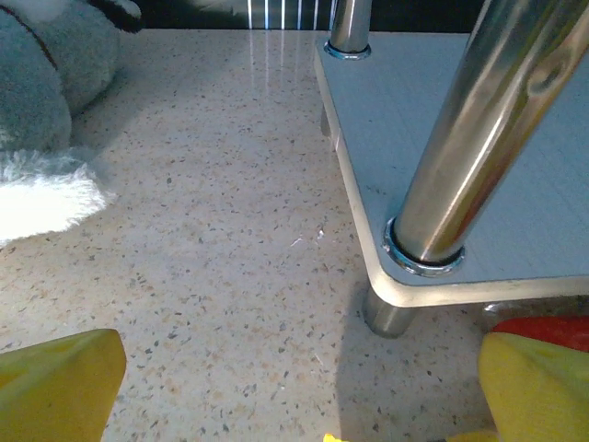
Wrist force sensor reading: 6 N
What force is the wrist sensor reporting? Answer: The wrist sensor is reporting 6 N.
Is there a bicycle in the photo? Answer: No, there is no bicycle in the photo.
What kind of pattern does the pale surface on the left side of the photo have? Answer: It is speckled with small brown and grey flecks.
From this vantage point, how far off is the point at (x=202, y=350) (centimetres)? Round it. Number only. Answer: 17
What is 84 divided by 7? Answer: 12
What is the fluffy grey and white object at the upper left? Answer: A plush toy
